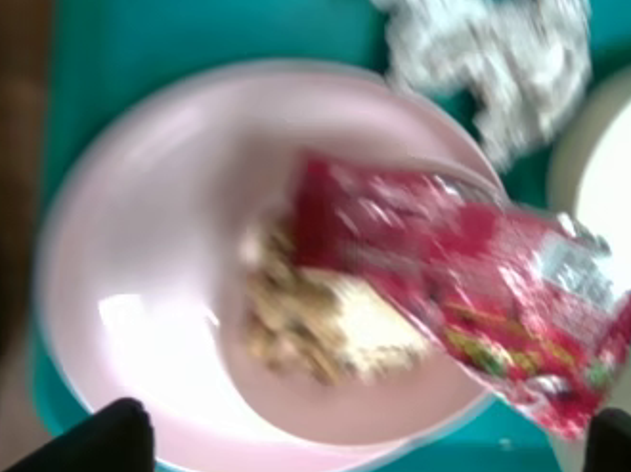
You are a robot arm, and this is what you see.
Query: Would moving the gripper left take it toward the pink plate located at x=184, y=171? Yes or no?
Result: Yes
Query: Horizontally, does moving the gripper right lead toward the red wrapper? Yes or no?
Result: Yes
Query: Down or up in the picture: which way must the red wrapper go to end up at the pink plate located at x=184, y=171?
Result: Up
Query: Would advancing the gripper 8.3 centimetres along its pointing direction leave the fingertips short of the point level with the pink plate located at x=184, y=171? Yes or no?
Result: Yes
